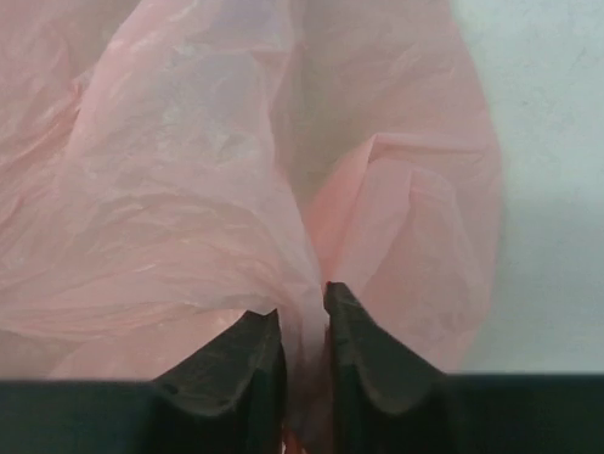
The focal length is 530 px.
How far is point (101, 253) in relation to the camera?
0.25m

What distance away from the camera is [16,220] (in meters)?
0.26

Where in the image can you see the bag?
(109, 178)

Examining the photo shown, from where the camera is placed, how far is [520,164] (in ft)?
0.78

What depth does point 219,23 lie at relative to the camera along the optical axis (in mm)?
222

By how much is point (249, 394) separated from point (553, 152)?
8.30 inches

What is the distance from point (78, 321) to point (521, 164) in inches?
8.73

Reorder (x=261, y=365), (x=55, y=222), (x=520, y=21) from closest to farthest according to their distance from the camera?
(x=261, y=365), (x=520, y=21), (x=55, y=222)

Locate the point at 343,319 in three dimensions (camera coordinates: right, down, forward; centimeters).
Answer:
(0.9, 1.9, 10.8)

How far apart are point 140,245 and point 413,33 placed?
156mm

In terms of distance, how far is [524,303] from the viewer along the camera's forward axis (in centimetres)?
24.6

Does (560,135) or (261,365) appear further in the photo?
(560,135)

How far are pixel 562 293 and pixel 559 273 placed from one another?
10 millimetres

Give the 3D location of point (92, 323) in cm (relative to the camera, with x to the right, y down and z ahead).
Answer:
(-10.1, 4.7, 25.8)

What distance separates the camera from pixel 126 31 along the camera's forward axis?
0.746 ft

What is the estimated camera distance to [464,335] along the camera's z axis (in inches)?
9.76

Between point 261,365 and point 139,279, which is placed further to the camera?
point 139,279

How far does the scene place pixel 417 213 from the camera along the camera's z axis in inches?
9.18
